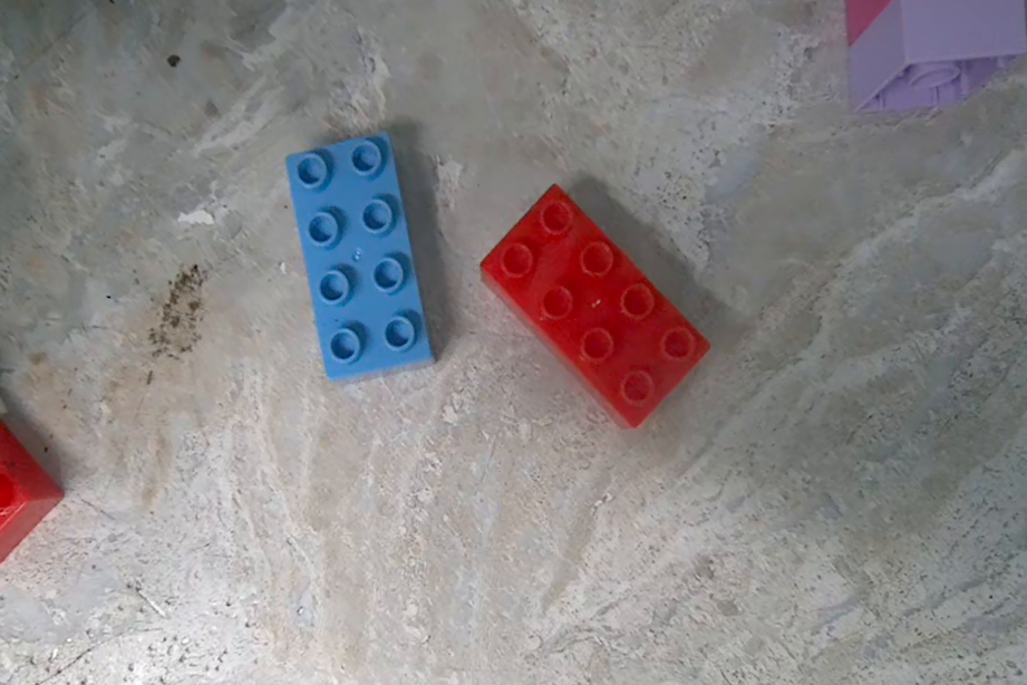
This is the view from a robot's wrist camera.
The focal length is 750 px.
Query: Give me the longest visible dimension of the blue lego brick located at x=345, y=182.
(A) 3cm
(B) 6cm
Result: B
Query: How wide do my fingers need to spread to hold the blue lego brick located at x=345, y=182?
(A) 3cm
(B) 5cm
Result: A
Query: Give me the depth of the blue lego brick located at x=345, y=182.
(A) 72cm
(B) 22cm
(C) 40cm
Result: B
